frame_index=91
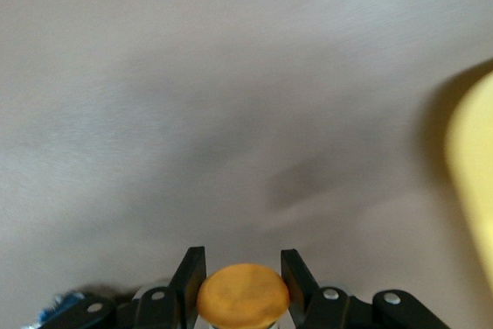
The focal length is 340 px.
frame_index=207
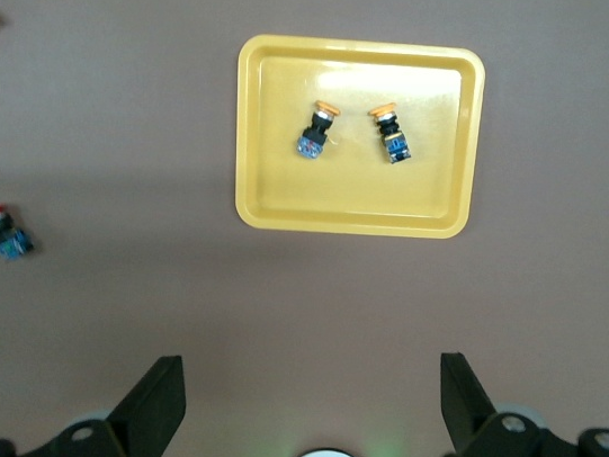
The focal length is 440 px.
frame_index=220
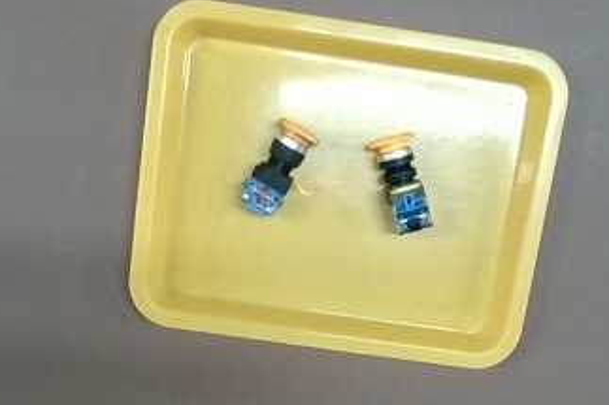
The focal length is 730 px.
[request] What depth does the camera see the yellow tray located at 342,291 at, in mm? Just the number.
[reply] 639
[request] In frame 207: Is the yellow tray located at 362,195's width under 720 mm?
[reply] yes
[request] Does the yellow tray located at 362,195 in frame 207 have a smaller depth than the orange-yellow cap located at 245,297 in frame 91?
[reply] no
